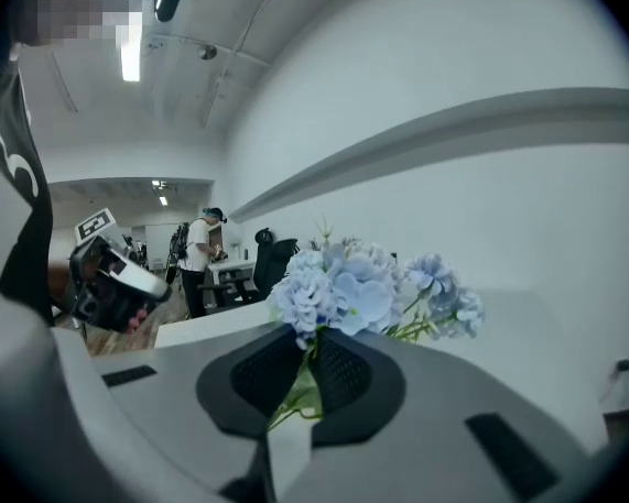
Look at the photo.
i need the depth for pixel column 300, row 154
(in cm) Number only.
101.7

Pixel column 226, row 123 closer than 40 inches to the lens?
No.

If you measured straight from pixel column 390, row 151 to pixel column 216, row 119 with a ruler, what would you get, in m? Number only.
2.717

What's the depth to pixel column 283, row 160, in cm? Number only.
116.0

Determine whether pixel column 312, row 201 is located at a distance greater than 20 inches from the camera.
Yes.

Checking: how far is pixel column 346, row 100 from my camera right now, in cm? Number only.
69.5

